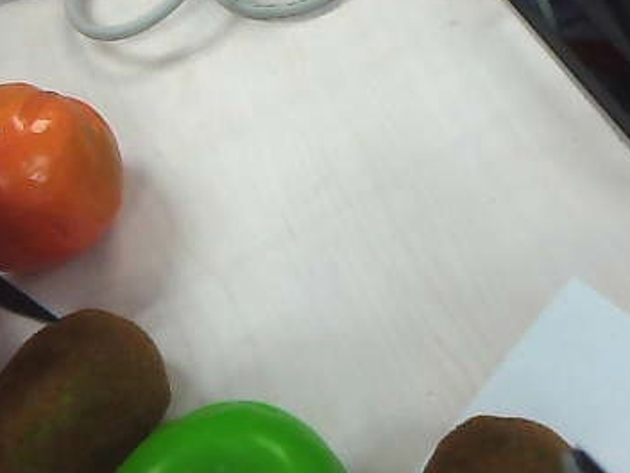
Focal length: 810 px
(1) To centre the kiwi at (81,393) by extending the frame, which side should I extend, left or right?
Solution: left
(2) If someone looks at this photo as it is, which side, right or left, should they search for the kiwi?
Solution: left
